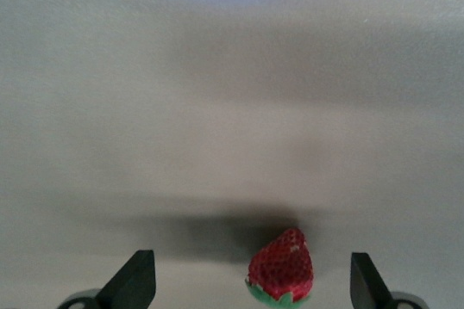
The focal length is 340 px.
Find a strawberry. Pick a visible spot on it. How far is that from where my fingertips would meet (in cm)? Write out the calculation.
Where the fingertips would meet: pixel (256, 259), depth ≈ 16.4 cm
Strawberry: pixel (280, 276), depth ≈ 15.2 cm
Ahead = object depth - fingertip depth = 15.2 - 16.4 = -1.2 cm
Right of the fingertips ≈ 1.2 cm
Down from the fingertips ≈ 0.4 cm
Straight-line distance = √(ahead² + right² + down²) = √((-1.2)² + 1.2² + 0.4²) = 1.7 cm
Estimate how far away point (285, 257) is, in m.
0.156
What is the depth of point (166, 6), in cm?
13.0
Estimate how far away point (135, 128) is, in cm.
14.8
